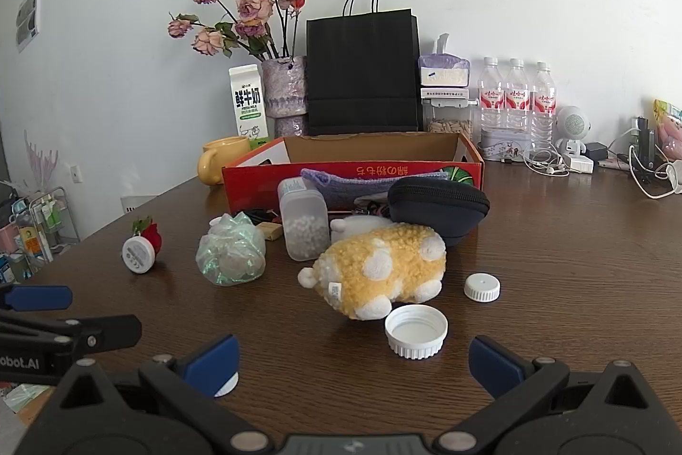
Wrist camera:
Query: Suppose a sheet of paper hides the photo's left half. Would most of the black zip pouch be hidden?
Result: no
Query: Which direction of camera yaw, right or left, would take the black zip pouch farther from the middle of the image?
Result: left
